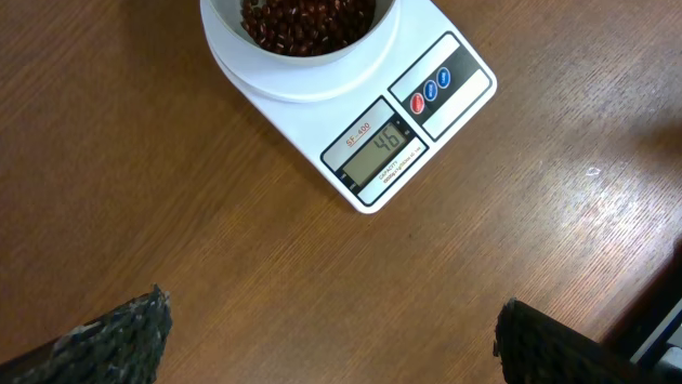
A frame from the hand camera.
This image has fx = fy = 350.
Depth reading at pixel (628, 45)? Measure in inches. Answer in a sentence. Pixel (628, 45) lies at roughly 11.8 inches from the camera.
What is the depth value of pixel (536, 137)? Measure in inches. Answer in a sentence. From where the picture was taken, pixel (536, 137) is about 11.7 inches away.
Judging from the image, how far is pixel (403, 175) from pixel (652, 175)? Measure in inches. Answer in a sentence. Measured point to point, pixel (403, 175) and pixel (652, 175) are 8.7 inches apart.
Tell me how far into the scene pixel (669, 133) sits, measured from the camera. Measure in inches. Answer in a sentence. From the lens, pixel (669, 133) is about 11.8 inches away.
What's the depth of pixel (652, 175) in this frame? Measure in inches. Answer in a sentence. The camera is separated from pixel (652, 175) by 11.8 inches.
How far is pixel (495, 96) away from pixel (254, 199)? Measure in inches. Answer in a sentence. Measured in 3D, the distance from pixel (495, 96) to pixel (254, 199) is 8.6 inches.
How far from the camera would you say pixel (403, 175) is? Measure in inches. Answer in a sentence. Pixel (403, 175) appears at a camera distance of 10.9 inches.
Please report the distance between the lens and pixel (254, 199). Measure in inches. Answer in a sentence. The distance from the camera to pixel (254, 199) is 11.3 inches.
